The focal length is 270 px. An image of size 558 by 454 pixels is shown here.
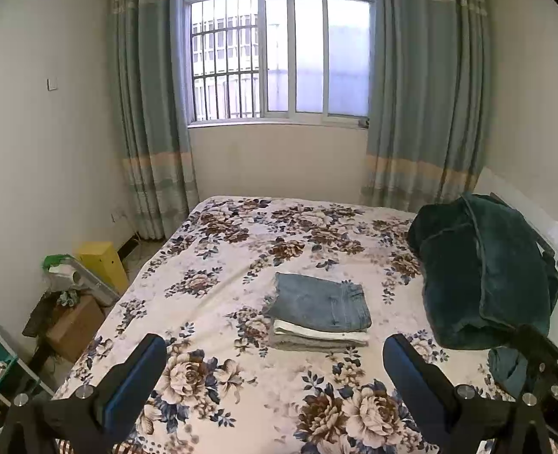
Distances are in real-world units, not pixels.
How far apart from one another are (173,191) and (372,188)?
1.494 m

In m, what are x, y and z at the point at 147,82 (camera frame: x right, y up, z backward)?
(-0.937, 1.088, -1.547)

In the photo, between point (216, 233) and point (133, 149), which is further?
point (133, 149)

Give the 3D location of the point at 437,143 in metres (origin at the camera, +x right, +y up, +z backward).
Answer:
(1.077, 0.597, -1.498)

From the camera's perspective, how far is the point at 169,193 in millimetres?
1971

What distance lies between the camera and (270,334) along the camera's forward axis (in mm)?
799

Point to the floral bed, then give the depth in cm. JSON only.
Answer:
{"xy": [253, 401], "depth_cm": 60.0}

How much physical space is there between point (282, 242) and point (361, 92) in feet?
4.160

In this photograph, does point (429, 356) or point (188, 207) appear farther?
point (188, 207)

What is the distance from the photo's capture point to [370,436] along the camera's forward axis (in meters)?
0.501

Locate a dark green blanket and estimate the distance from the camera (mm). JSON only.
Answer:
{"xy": [486, 271], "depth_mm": 694}

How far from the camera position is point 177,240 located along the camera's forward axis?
133.9 cm

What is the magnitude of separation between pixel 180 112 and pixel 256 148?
61.9 centimetres

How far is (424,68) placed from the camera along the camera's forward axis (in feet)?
4.185

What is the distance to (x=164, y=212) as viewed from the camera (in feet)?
6.729

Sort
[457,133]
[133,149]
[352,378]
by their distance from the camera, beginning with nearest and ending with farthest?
[352,378] → [457,133] → [133,149]

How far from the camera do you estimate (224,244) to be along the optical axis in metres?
1.288

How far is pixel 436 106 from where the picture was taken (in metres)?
1.395

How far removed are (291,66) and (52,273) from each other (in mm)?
2083
